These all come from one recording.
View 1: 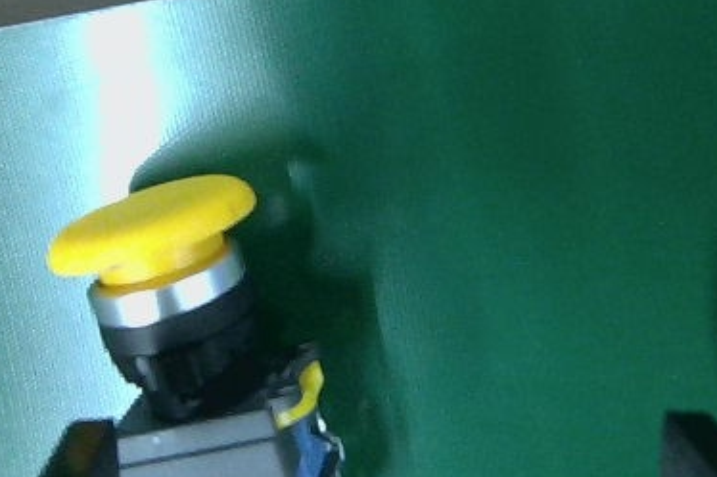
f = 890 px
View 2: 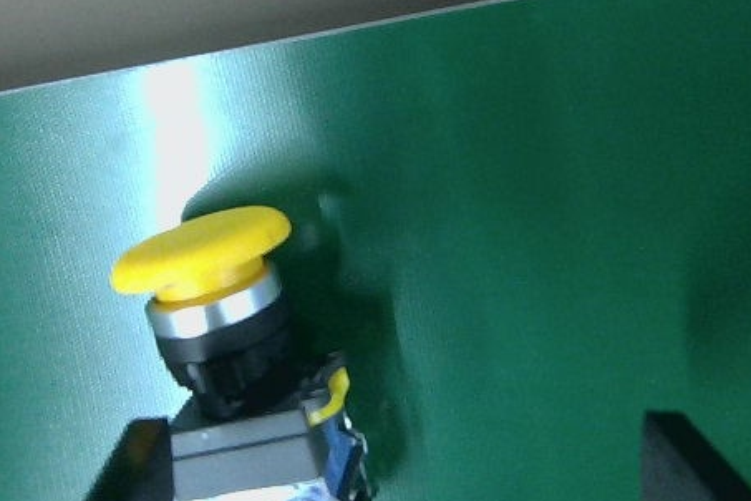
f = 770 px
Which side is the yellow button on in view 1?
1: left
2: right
1: left

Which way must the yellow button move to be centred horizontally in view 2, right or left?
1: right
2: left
1: right

